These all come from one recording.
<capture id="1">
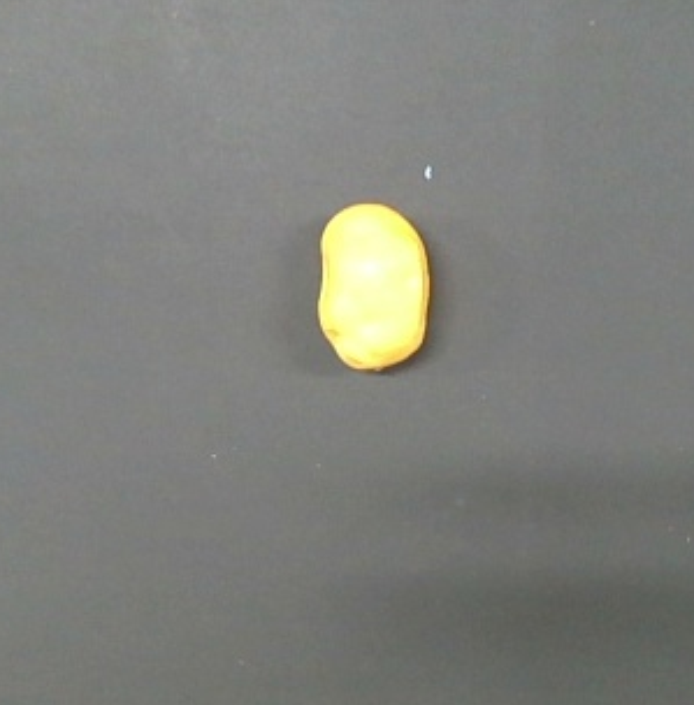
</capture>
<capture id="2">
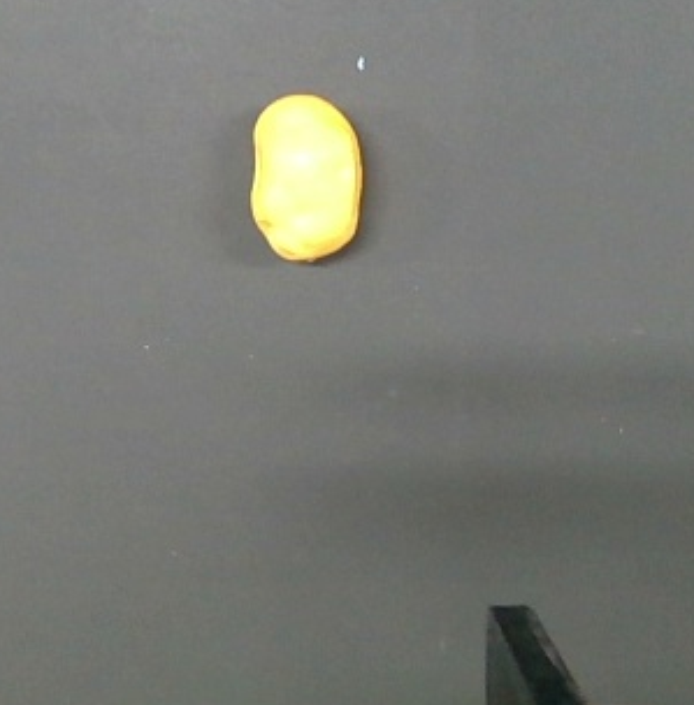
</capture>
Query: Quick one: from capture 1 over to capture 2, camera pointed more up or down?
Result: down
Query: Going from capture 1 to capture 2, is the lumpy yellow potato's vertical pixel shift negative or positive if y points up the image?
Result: positive
